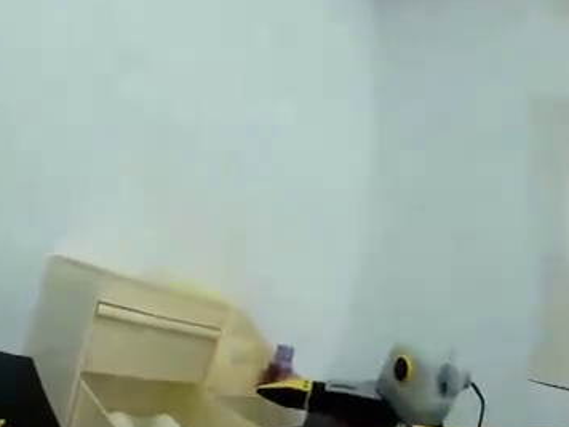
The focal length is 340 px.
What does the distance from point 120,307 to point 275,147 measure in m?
0.51

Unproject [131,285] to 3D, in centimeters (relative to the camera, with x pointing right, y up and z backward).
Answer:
(-11.8, -5.5, -24.0)

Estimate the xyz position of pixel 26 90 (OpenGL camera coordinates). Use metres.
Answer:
(-0.319, 0.185, -0.331)

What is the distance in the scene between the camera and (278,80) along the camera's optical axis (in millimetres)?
702

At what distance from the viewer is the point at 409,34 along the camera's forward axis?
1064 millimetres

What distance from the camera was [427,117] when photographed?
93.0 cm

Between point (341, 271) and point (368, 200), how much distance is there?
0.23 metres

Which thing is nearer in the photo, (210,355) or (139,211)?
(210,355)

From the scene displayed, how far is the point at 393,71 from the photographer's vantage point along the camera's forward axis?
106.0 centimetres

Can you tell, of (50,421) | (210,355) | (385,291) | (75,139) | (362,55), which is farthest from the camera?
(362,55)

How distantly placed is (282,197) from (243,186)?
0.10m

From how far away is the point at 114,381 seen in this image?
0.22 meters

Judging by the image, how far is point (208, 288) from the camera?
55.3cm

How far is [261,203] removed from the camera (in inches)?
25.58

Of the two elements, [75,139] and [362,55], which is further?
[362,55]

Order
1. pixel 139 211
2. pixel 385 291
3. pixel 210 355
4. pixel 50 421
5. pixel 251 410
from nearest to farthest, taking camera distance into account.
pixel 50 421, pixel 210 355, pixel 251 410, pixel 139 211, pixel 385 291

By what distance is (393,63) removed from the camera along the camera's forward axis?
3.517ft

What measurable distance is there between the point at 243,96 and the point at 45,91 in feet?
1.18

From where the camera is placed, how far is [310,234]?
76.5cm

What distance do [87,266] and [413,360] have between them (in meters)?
0.30

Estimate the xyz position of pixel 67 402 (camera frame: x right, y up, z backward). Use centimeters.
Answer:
(-16.8, -14.8, -19.7)

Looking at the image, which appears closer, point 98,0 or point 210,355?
point 210,355

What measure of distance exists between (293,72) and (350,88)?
0.870 ft
